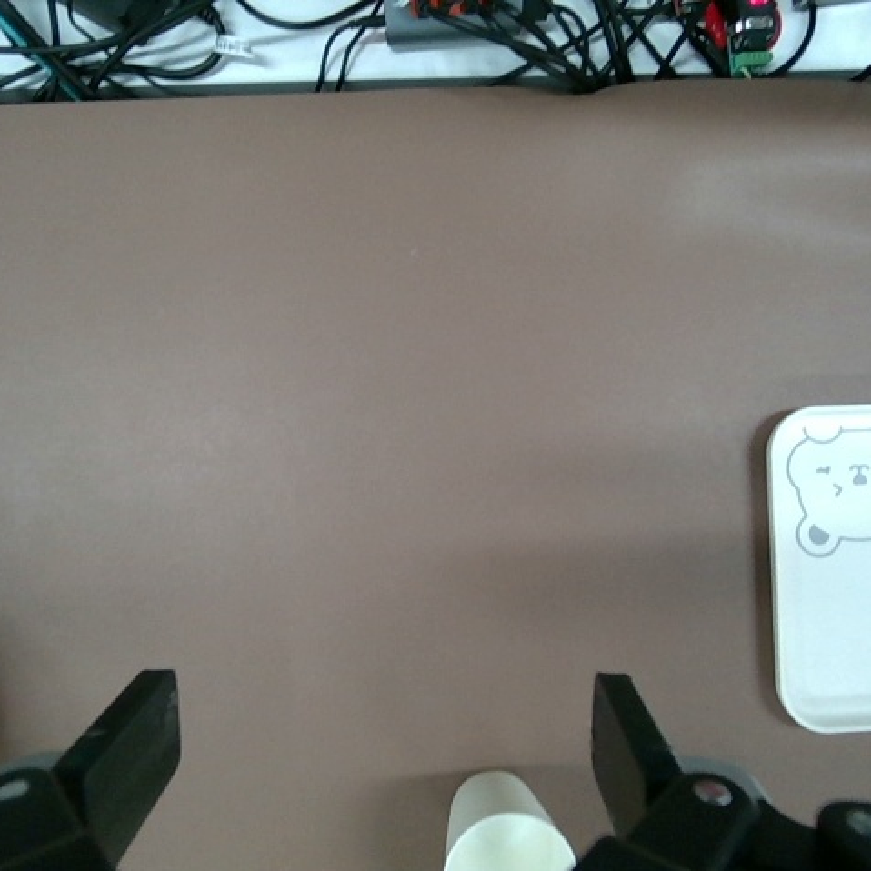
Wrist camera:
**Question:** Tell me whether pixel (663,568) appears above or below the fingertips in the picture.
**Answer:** Above.

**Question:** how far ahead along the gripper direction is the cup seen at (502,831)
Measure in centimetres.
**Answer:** About 22.0cm.

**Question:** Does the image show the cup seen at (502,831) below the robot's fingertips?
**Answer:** Yes.

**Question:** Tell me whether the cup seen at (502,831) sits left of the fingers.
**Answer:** No.

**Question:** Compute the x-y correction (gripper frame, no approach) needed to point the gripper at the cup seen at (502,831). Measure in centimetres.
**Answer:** 5.2cm right, 17.9cm down.

